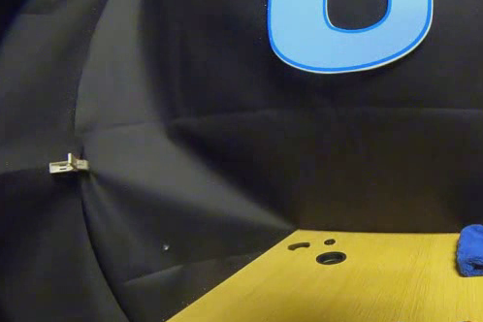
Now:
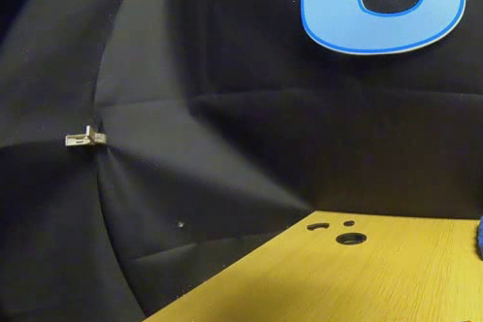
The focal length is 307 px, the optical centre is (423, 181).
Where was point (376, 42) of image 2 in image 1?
[345, 59]
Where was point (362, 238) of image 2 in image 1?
[342, 256]
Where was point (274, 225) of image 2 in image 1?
[257, 246]
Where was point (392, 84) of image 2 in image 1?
[362, 102]
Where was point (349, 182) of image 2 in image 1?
[327, 201]
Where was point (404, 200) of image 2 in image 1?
[383, 216]
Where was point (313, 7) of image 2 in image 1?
[280, 25]
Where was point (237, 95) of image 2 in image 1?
[211, 117]
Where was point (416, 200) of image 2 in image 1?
[395, 215]
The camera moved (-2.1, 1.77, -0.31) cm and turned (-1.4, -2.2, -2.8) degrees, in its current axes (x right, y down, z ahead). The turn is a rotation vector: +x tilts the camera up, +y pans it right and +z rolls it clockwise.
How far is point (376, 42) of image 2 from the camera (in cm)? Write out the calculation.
Same point in image 1: (345, 59)
Lens distortion: too large to triangulate
Estimated depth: about 42.0 cm
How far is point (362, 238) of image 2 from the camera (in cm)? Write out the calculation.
Same point in image 1: (342, 256)
Lens distortion: too large to triangulate
Estimated depth: about 51.7 cm
